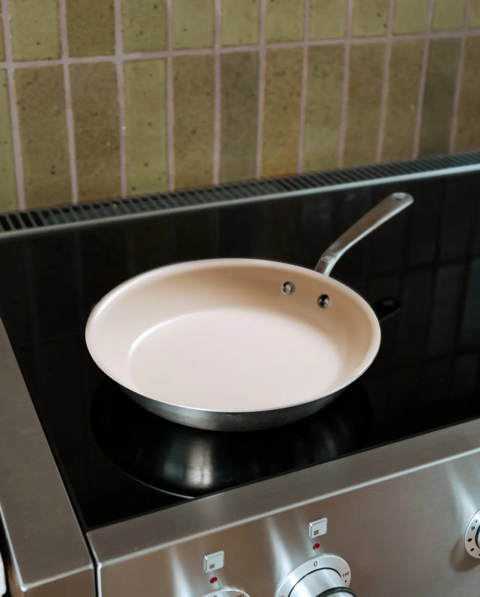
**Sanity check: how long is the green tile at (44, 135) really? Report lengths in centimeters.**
approx. 15 cm

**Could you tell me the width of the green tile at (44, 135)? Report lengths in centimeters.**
approx. 5 cm

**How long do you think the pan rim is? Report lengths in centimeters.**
approx. 25 cm

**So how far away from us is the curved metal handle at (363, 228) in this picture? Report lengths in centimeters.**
approx. 115 cm

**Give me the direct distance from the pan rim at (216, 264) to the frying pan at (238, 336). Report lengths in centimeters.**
approx. 8 cm

